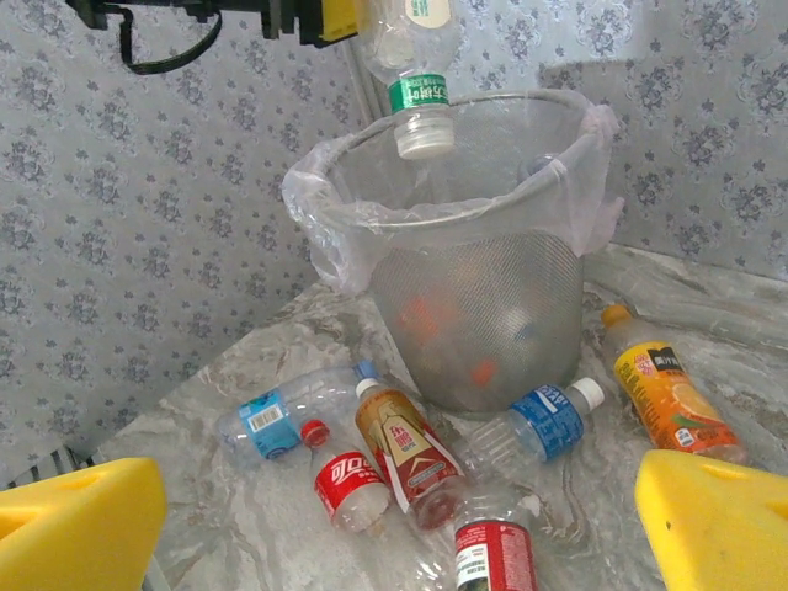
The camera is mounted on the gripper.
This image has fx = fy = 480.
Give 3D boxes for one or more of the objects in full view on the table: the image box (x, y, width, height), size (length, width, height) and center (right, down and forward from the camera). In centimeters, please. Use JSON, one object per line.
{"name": "plastic bottle blue label", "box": [511, 385, 73, 75], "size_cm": [4.9, 4.6, 6.5], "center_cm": [15.4, 13.2, 46.8]}
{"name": "plastic bottle blue label", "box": [239, 389, 61, 70], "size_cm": [4.9, 4.5, 7.0], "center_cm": [-14.0, 16.0, 56.5]}

